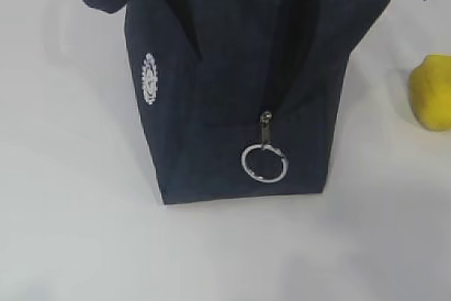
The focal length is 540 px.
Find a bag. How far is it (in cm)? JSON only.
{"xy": [239, 63], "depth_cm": 30.8}
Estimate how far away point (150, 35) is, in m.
0.356
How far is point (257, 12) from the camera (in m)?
0.281
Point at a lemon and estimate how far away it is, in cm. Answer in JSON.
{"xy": [442, 85], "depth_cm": 43.1}
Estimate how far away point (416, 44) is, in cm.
50.9
